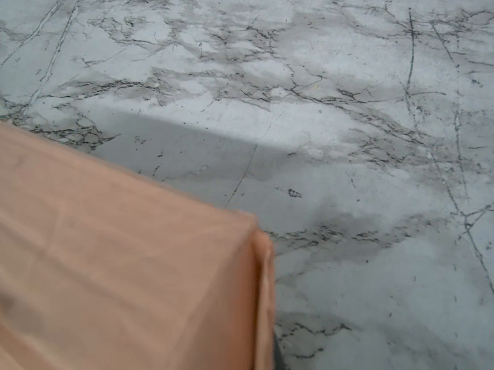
So is the box at 72,246 left of the fingers, or right of them?

left

Give the depth of the box at 72,246 relative to the camera. In m, please. Round it.

around 0.08 m

